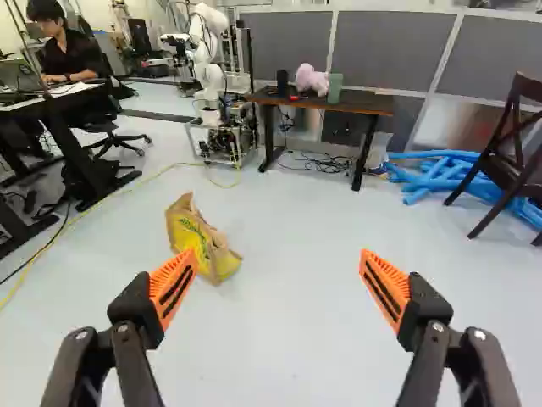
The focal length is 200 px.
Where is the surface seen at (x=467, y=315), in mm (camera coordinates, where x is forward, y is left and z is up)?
(945, -895, -489)

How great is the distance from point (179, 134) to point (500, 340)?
3.271 metres

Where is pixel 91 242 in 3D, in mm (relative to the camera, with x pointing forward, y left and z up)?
(1266, 1193, -189)

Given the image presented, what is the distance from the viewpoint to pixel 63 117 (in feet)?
4.023

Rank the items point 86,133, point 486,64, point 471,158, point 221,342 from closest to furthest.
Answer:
1. point 221,342
2. point 486,64
3. point 471,158
4. point 86,133

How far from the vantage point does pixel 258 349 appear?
0.845m

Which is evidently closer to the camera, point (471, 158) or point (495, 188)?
point (495, 188)

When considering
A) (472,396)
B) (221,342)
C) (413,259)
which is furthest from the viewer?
(413,259)

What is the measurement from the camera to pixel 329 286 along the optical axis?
106.7cm

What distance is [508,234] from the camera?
132.1cm

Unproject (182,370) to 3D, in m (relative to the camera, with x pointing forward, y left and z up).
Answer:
(0.786, 0.380, -0.623)

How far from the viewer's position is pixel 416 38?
1.411 metres

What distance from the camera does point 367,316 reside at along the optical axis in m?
0.951

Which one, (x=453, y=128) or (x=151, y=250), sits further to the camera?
(x=453, y=128)

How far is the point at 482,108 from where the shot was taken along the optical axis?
1.505 m

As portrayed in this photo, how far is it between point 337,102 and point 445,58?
84.9 centimetres

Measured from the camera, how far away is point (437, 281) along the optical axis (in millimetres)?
1079

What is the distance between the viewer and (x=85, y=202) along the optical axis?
59.86 inches

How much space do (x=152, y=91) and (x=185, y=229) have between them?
16.294 ft

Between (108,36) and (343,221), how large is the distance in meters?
7.582

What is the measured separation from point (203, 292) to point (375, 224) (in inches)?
45.62

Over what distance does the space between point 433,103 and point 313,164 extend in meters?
1.053
